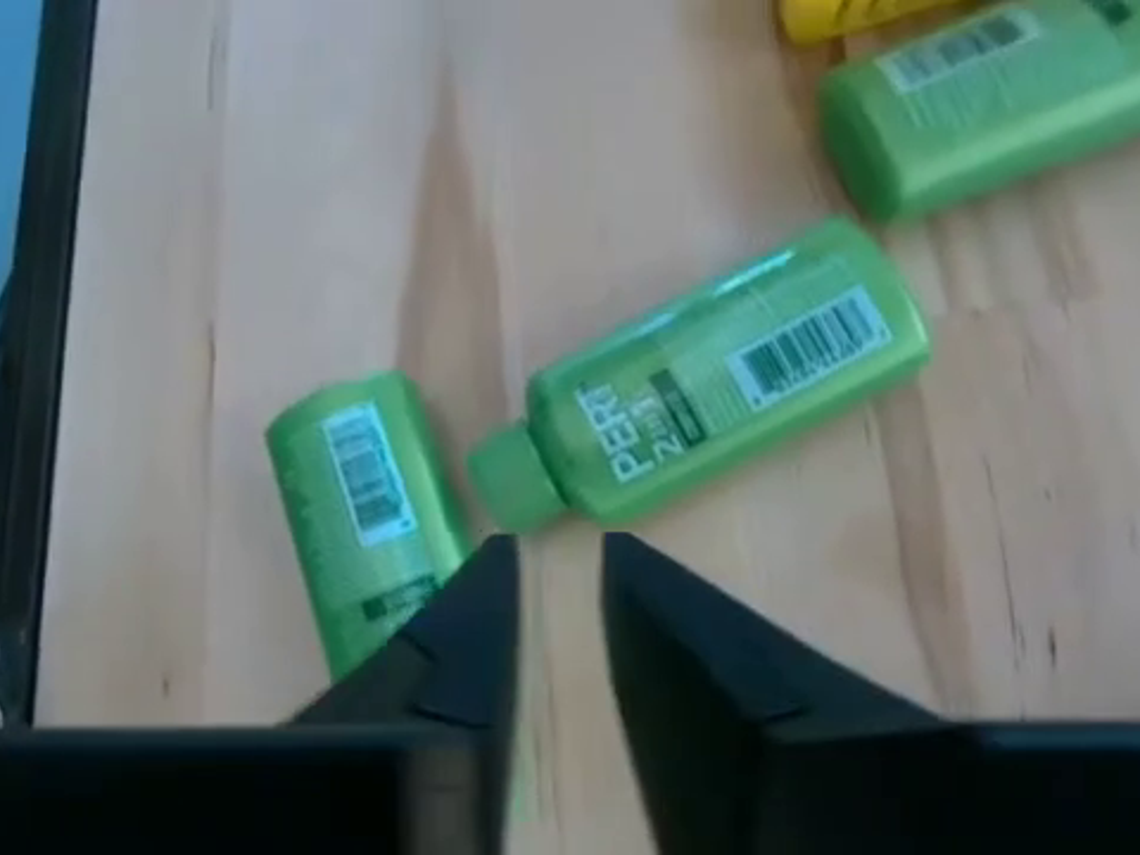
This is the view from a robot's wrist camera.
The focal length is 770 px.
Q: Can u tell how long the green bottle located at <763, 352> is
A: ~97 millimetres
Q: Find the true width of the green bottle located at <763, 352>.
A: ~37 millimetres
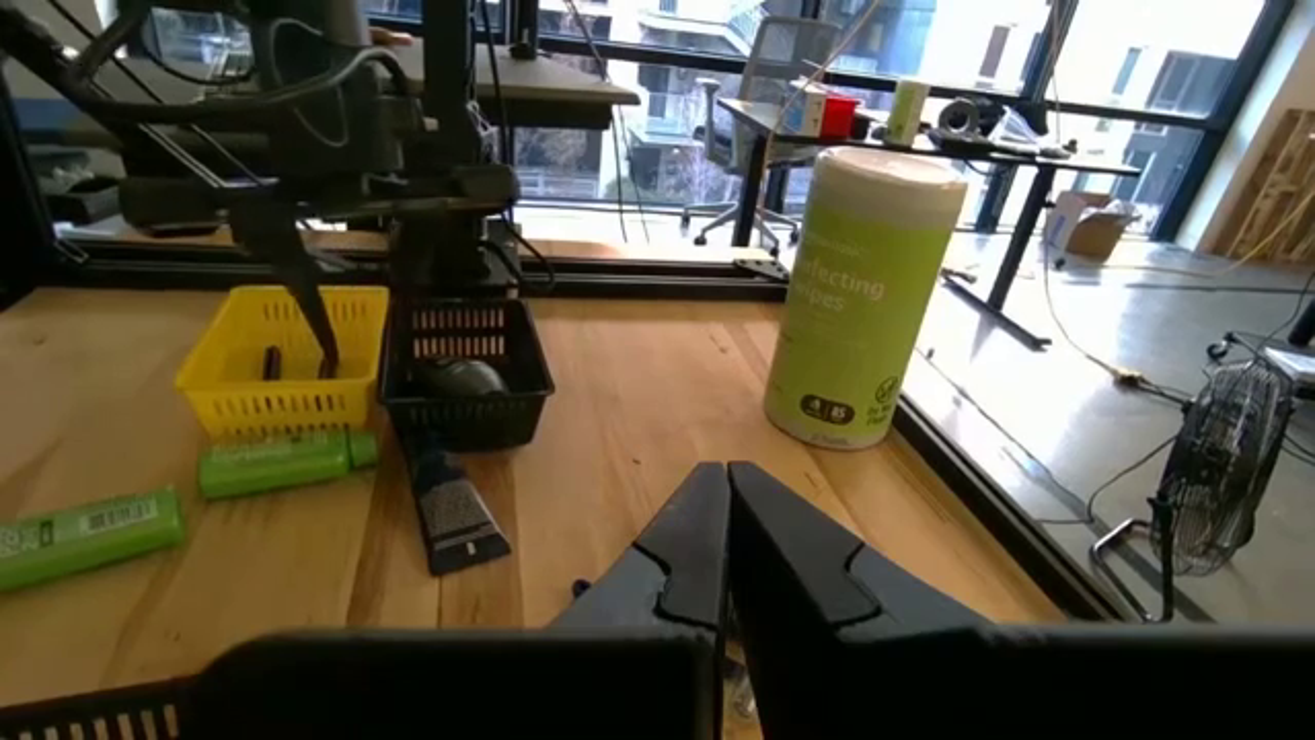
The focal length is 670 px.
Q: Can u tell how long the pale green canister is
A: ~217 millimetres
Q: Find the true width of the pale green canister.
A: ~96 millimetres
